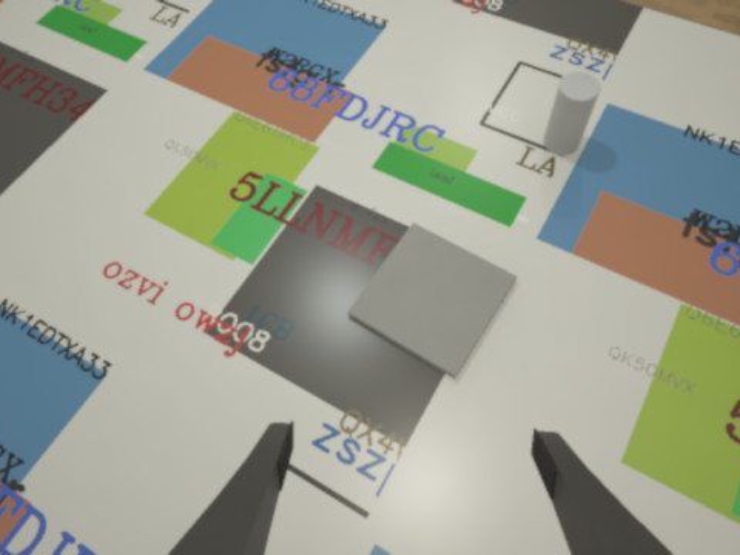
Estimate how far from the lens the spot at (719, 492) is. 31.2 cm
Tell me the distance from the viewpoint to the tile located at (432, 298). 37.2 cm
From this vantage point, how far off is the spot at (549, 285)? 37.6 cm
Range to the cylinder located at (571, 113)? 38.6 cm
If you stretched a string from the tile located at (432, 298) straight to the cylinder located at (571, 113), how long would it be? 15.7 cm
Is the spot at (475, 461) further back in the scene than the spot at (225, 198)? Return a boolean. False
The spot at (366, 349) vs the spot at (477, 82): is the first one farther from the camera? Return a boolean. False
